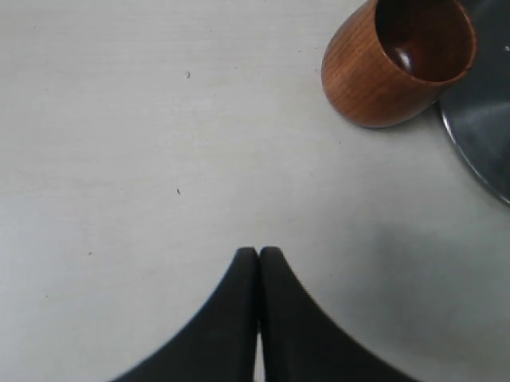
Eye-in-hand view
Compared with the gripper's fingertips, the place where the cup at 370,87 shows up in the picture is higher.
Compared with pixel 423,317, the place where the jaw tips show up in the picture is higher.
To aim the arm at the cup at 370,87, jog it 65 mm to the right and 39 mm up.
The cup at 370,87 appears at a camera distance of 226 mm.
